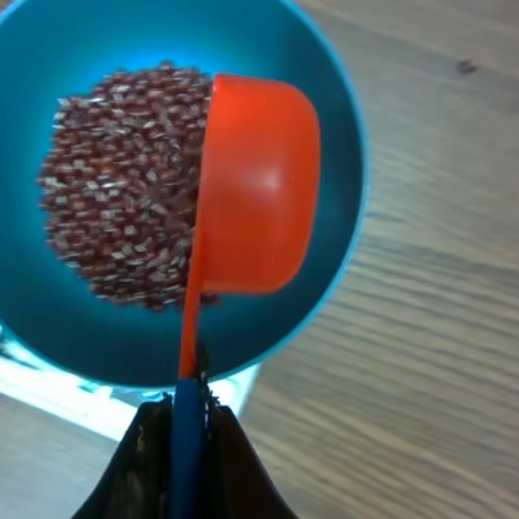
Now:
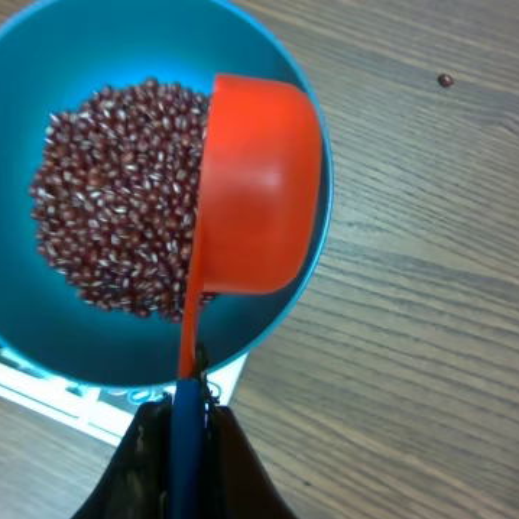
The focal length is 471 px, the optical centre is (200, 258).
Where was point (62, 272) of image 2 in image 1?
[73, 265]
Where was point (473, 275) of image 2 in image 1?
[493, 267]
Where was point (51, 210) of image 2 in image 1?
[60, 200]
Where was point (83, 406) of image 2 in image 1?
[93, 404]
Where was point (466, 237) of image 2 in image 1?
[486, 229]
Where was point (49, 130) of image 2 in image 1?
[58, 116]
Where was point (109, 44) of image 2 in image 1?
[124, 24]
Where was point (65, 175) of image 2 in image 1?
[76, 163]
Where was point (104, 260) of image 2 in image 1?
[118, 253]
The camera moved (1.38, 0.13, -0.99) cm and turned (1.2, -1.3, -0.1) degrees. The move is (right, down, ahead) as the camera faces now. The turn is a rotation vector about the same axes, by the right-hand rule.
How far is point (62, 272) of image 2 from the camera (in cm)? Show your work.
Match in image 1: (73, 265)
Lens distortion: small
Without the rotation = (73, 265) rotated by (-1.2, 1.3, 0.1) degrees = (84, 275)
Shift in x = 84 − 62 = 22 px
Pixels from centre = 84 − 200 = -116 px
Depth = (focal length × move right − pixels from centre × move ahead) ÷ shift = (471 × 1.38 − (-116) × (-0.99)) ÷ 22 = (649.98 − 114.84) ÷ 22 = 535.14 ÷ 22 = 24.3 cm
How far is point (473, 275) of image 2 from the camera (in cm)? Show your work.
Match in image 1: (493, 267)
Lens distortion: small
Without the rotation = (493, 267) rotated by (-1.2, 1.3, 0.1) degrees = (508, 278)
Shift in x = 508 − 473 = 35 px
Pixels from centre = 508 − 200 = 308 px
Depth = (focal length × move right − pixels from centre × move ahead) ÷ shift = (471 × 1.38 − 308 × (-0.99)) ÷ 35 = (649.98 − (-304.92)) ÷ 35 = 954.9 ÷ 35 = 27.3 cm
